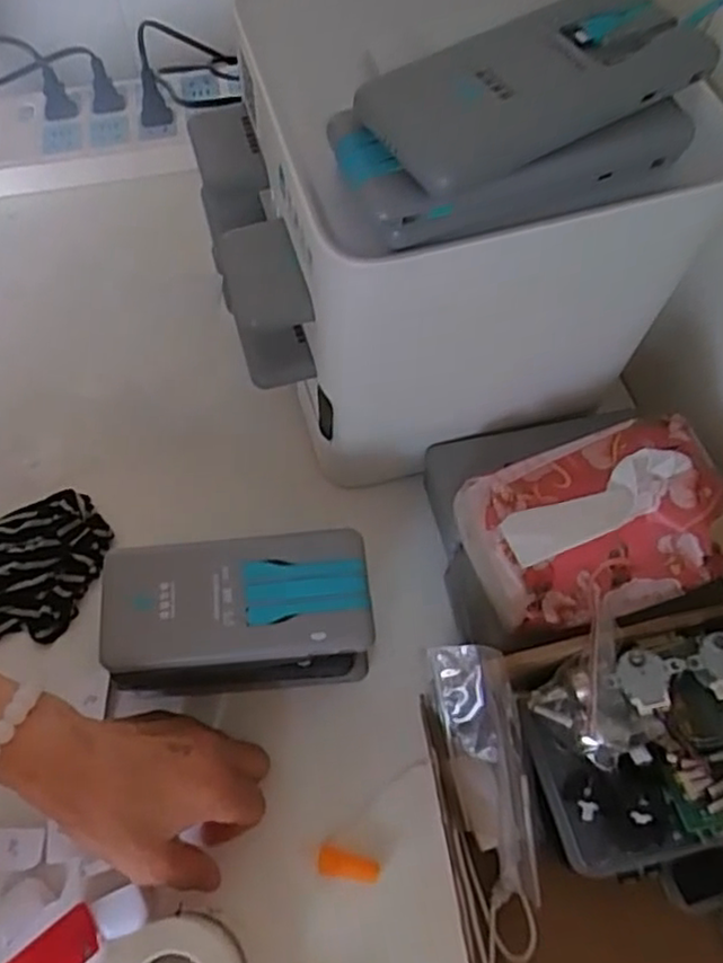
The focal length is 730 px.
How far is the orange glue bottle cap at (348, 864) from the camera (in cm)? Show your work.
Edge pixels: (316, 858), (381, 871)
Real size ≈ 3.6 cm
Apparent size = √((381 - 316)² + (871 - 858)²) = 66 px
Depth = focal length × real size / apparent size = 730 × 3.6 / 66 = 39.8 cm
